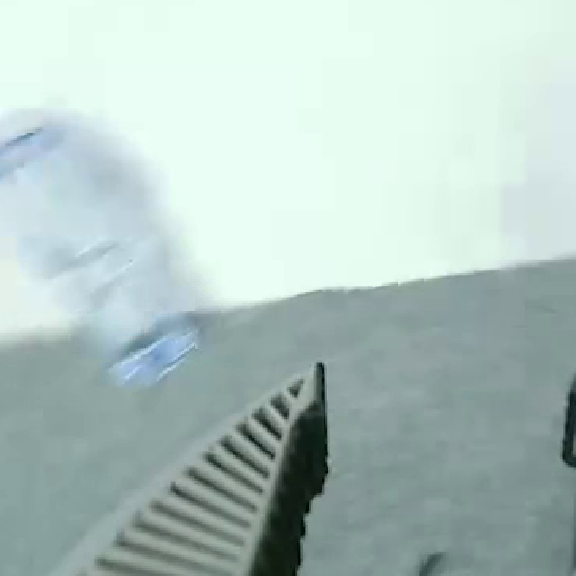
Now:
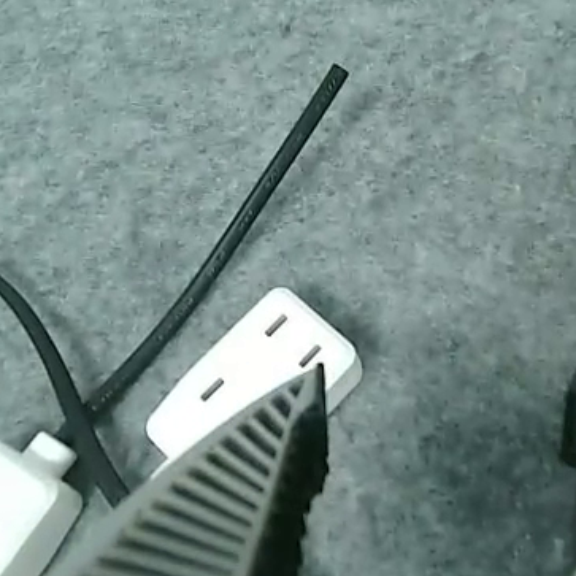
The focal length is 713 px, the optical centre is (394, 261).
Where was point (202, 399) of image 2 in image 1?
out of view
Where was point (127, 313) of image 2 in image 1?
out of view
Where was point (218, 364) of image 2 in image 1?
out of view
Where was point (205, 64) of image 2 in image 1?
[354, 540]
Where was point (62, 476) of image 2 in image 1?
out of view
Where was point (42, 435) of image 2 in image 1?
out of view
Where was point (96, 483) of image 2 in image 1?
out of view
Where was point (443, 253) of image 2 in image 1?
out of view
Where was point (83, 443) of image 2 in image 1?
out of view
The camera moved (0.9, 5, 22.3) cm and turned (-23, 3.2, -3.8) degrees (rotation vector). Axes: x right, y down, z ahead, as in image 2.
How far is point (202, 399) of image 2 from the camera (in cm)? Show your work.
Same point in image 1: out of view, so can't triangulate
Estimated depth ≈ 17.3 cm
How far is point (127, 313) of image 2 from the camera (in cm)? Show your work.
Same point in image 1: out of view, so can't triangulate
Estimated depth ≈ 20.5 cm
